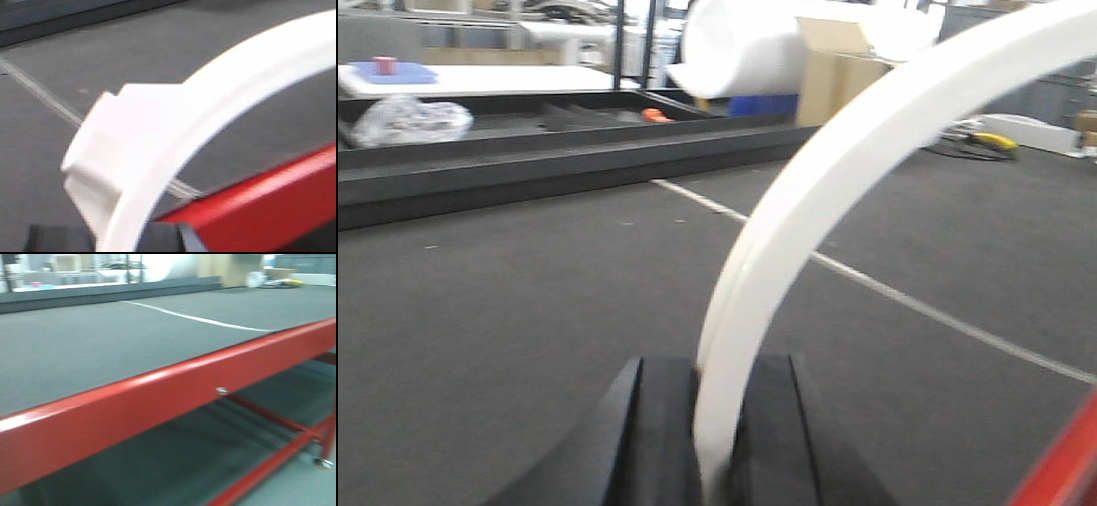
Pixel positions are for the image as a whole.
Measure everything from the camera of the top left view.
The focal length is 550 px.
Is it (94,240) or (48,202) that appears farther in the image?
(48,202)

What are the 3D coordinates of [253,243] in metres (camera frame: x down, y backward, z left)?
(0.139, -0.664, -0.099)

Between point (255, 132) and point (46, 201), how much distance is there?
1.082 feet

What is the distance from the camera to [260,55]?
0.11 metres

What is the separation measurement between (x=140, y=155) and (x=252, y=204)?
57.3 cm

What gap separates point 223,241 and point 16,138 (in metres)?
0.37

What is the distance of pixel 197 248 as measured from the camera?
103 mm

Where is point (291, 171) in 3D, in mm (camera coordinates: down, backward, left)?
(58, -712, -153)

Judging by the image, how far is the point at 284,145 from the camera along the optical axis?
0.78 meters

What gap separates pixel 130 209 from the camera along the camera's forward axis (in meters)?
0.10

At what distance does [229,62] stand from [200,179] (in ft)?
1.98

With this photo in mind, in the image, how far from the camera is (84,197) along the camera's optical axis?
11.1 cm

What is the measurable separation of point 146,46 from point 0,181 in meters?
0.47

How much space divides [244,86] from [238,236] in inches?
22.33

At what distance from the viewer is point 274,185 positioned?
0.69 metres

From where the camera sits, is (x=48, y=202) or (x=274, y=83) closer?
(x=274, y=83)

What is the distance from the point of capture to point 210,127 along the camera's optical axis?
102mm

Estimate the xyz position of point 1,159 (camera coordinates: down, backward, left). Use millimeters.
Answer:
(50, -776, 243)

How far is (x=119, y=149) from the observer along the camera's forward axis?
10.7cm

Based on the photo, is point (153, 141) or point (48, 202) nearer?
point (153, 141)

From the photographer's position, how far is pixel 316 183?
72.9 cm
